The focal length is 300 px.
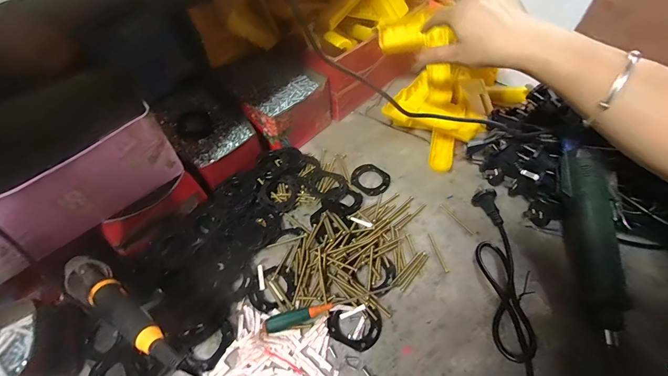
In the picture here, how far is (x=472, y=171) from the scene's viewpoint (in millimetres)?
466

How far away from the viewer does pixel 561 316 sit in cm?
32.6

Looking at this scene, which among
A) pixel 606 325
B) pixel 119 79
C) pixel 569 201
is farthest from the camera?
pixel 119 79

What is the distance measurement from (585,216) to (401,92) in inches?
12.18

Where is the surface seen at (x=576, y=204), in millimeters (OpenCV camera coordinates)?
(279, 19, 351)

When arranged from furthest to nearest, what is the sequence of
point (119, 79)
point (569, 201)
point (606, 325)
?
point (119, 79) > point (569, 201) > point (606, 325)

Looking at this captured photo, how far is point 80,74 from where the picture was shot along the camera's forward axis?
39.7cm

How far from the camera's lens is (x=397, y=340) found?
325 millimetres

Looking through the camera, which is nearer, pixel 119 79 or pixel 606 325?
pixel 606 325

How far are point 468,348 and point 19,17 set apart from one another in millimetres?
618

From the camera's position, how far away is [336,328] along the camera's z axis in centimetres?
33.3

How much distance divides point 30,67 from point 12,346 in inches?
12.12

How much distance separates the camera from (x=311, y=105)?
0.473 meters

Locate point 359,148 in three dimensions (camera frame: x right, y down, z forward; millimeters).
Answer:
(43, -65, 506)

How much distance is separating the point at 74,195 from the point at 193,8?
326 mm

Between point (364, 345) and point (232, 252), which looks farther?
point (232, 252)

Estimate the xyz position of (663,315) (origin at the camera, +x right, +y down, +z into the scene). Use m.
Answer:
(0.351, 0.136, 0.325)

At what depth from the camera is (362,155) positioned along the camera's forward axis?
1.632 ft

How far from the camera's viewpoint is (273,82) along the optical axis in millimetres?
524

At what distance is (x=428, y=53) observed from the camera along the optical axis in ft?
1.211

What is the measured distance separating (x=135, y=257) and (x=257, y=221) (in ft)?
0.480

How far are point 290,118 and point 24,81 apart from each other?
31.0 centimetres
